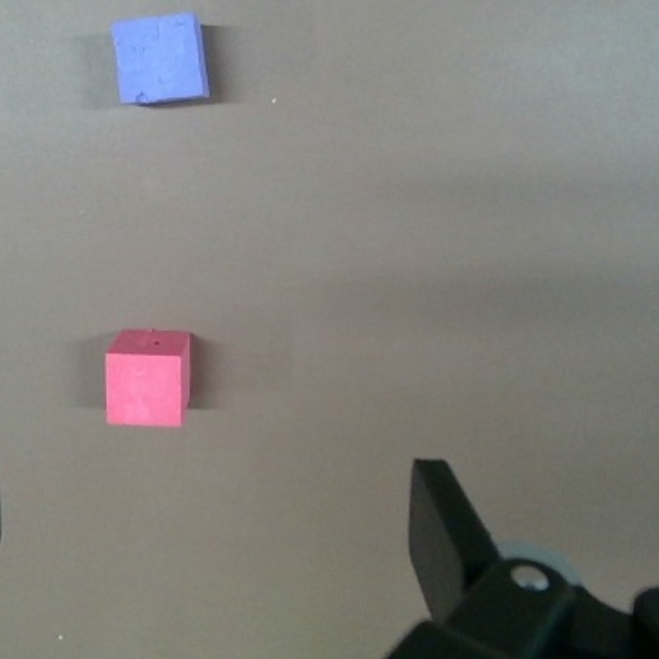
### Looking at the image, does the red-pink cube at (148, 361) sit to the right of the end effector? Write 1 for yes and 0 for no.
0

### Estimate depth: the red-pink cube at (148, 361).
54.4 cm

### In the gripper's own frame, what is the left/right and up/down move toward the purple cube at (161, 67)?
5.4 cm left, then 15.1 cm up

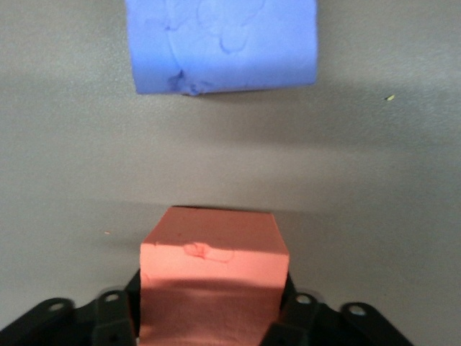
### Estimate depth: the orange block.
11.8 cm

